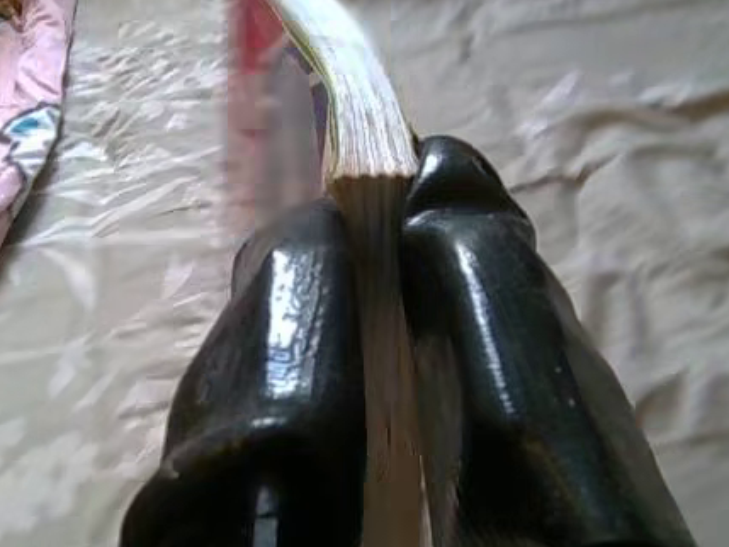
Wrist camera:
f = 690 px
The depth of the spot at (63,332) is 558 mm.
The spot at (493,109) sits 710 mm from the camera.
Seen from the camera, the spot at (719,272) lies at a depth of 522 mm.
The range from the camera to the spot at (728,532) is 381 mm.
